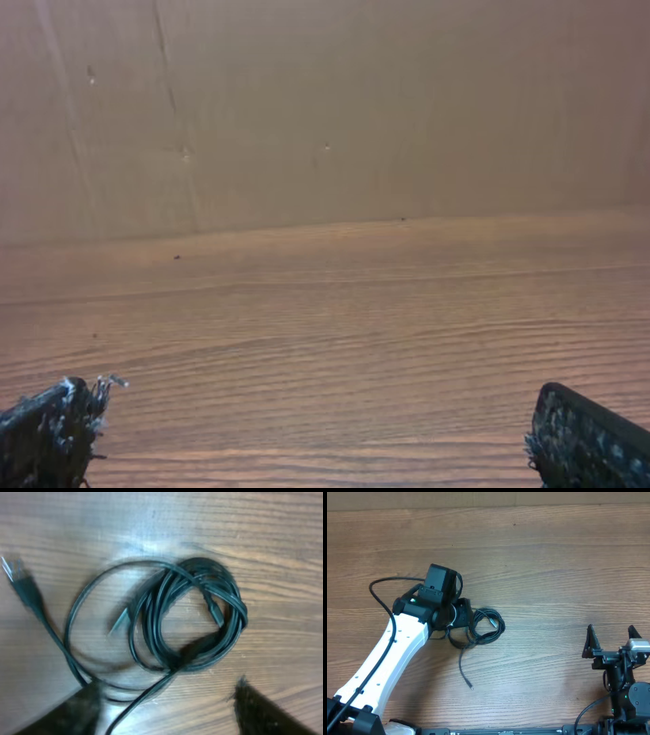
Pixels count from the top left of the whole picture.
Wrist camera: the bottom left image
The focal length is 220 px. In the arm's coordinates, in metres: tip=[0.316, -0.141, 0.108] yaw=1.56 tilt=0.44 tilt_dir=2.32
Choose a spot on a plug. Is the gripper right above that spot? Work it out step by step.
Plug: pixel (20, 583)
Spot straight below the gripper: (130, 631)
Gap right in the picture ≈ -0.085 m
Gap up in the picture ≈ 0.043 m
Picture right, in the arm's axes = (cos(yaw), sin(yaw)) = (cos(1.56), sin(1.56)) = (0.011, 1.000)
Picture up, in the arm's axes = (-sin(yaw), cos(yaw)) = (-1.000, 0.011)
Move = gap right × picture right + gap up × picture up = -0.085 × (0.011, 1.000) + 0.043 × (-1.000, 0.011) = (-0.044, -0.085) m
New position = tip + move = (0.316, -0.141) + (-0.044, -0.085) = (0.272, -0.226) m
Distance to move = √((-0.044)² + (-0.085)²) = 0.096 m
Lined up (within 0.02 m)? 0.096 ≥ 0.02, so no
